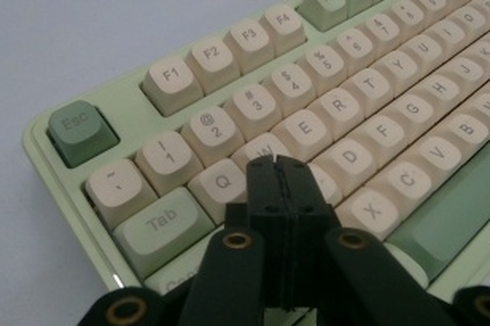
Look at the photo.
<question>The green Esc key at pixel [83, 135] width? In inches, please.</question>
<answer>Around 0.7 inches across.</answer>
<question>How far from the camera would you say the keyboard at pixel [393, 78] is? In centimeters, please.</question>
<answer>Approximately 14.6 centimeters.</answer>
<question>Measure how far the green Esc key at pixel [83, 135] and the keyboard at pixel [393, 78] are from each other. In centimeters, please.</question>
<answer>Best guess: 12.4 centimeters.</answer>
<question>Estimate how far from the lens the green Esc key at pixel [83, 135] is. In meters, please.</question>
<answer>The green Esc key at pixel [83, 135] sits about 0.115 meters away.</answer>
